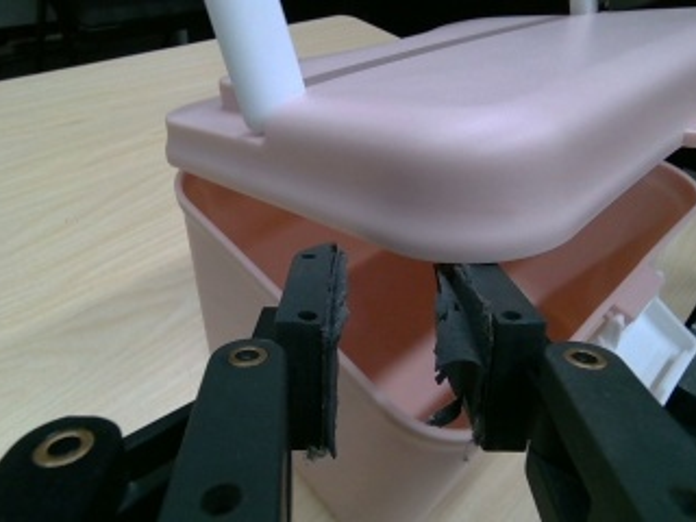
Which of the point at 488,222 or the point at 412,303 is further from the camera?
the point at 412,303

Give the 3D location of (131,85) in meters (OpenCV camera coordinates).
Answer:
(-0.229, -0.186, 0.499)

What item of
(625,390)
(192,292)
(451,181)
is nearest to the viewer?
(625,390)

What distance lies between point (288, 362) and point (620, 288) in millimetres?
152

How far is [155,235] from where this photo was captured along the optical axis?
34.4cm

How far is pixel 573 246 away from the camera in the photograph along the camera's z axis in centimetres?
29.9

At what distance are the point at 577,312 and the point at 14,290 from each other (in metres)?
0.36

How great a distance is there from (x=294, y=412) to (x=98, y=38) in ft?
4.53

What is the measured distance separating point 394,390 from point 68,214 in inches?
10.59

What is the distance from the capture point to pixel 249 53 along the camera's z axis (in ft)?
0.34

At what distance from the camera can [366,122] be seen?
0.09 metres

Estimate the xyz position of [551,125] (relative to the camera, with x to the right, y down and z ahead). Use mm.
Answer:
(46, -31, 107)

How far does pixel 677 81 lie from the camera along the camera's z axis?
0.14m

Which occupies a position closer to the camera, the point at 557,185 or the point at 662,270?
the point at 557,185

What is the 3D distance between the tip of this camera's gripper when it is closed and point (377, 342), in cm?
19.0

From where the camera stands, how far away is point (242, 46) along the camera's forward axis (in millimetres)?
103

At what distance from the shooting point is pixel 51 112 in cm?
44.4

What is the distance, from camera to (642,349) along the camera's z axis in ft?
0.59

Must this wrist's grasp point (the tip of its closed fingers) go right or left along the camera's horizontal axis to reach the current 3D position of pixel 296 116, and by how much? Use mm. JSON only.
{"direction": "left", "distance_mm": 22}

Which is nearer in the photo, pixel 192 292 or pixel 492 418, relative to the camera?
pixel 492 418

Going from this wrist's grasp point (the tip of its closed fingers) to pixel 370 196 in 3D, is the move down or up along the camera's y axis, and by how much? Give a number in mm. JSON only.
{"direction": "up", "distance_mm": 20}

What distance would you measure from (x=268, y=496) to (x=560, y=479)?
0.04 metres

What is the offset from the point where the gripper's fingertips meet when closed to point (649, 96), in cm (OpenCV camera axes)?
(6.9, -5.1, 1.0)

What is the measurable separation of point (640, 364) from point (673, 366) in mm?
17

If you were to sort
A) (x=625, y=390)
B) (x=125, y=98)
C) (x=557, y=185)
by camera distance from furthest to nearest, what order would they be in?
(x=125, y=98) → (x=557, y=185) → (x=625, y=390)

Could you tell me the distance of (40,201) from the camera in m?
0.35

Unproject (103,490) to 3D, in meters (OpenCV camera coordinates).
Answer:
(-0.027, 0.025, 0.052)
